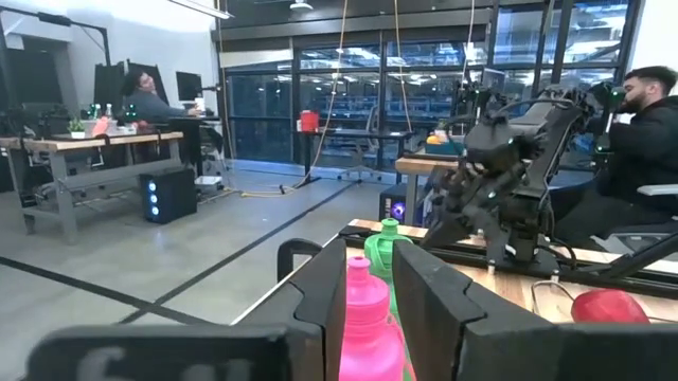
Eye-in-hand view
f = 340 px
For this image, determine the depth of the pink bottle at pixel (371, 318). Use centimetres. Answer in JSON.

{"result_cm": 22.8}

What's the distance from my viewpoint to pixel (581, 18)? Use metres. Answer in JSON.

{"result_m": 3.679}

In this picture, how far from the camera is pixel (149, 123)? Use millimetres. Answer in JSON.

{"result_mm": 3491}

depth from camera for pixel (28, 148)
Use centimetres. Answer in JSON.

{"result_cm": 267.0}

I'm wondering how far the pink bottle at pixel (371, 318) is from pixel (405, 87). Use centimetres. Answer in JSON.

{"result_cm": 471.5}

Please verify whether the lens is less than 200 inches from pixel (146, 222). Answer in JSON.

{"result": true}

